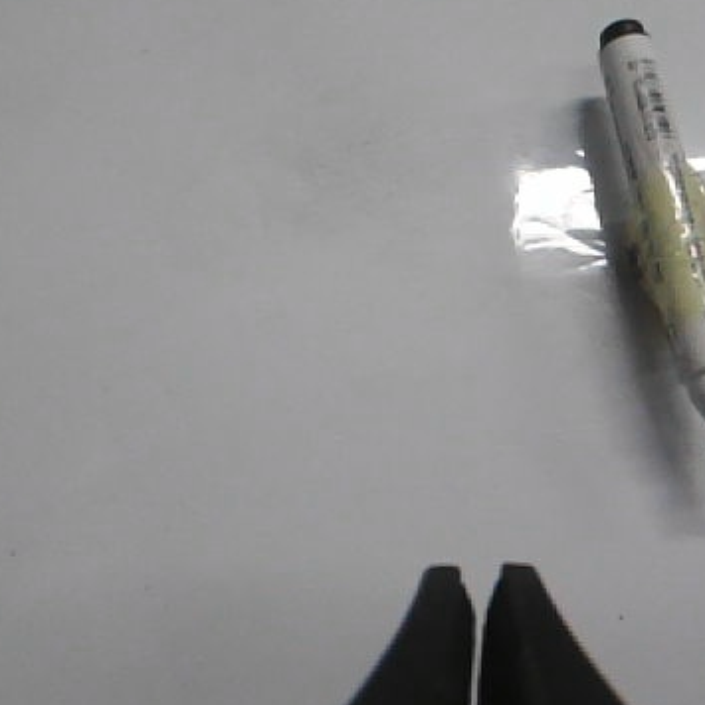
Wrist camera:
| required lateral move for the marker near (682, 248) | right |
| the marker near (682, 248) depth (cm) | 24.9 |
